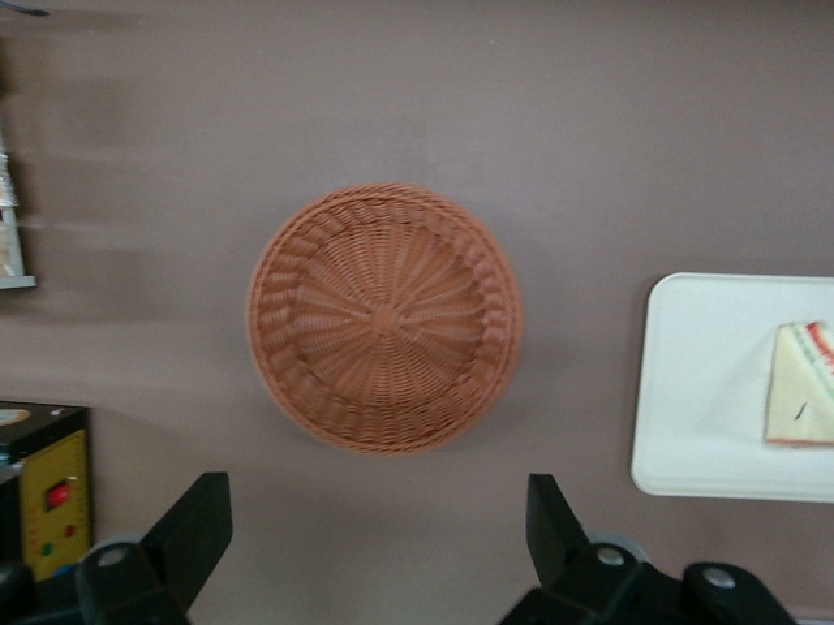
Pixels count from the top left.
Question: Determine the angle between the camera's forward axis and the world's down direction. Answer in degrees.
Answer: 8

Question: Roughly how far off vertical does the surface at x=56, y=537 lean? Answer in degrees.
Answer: 1

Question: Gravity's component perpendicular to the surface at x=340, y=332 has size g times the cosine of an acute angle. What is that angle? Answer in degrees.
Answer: 0

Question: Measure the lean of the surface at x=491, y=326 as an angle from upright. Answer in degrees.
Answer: 33

